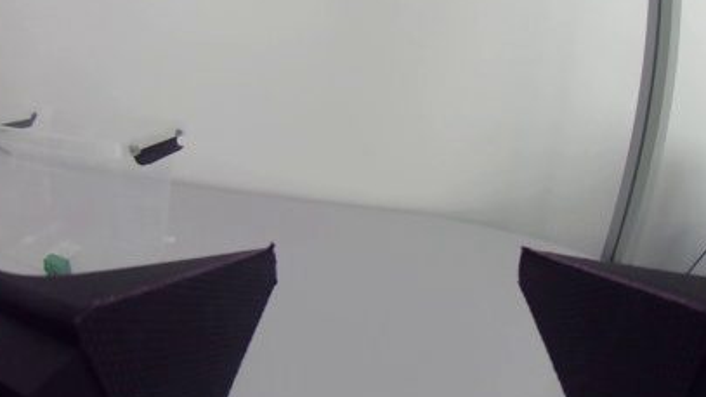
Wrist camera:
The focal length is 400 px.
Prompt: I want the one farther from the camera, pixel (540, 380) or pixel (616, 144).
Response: Pixel (616, 144).

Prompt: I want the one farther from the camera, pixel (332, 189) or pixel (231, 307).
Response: Pixel (332, 189).

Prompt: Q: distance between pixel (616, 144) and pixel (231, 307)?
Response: Roughly 39.0 in.

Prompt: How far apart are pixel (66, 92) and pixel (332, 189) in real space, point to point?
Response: Roughly 27.1 in.

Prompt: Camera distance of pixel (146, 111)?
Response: Roughly 29.9 in.

